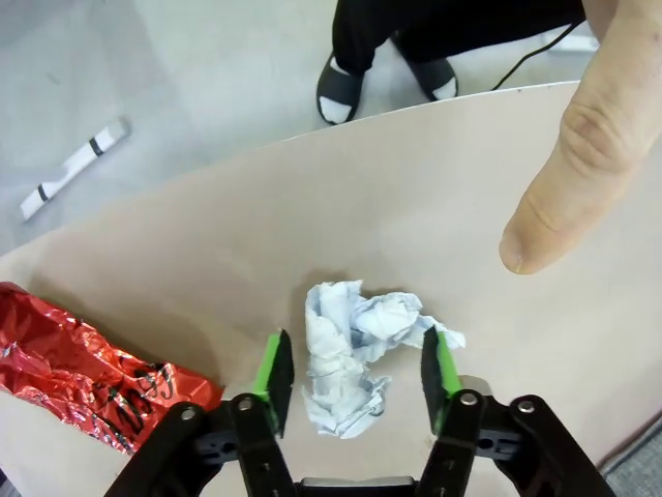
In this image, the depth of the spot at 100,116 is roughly 934 millimetres.
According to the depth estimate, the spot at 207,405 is 143 millimetres from the camera.
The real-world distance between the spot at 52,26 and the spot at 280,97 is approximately 890 millimetres.
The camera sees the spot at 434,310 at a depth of 170 millimetres.
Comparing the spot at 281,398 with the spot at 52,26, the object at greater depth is the spot at 52,26.
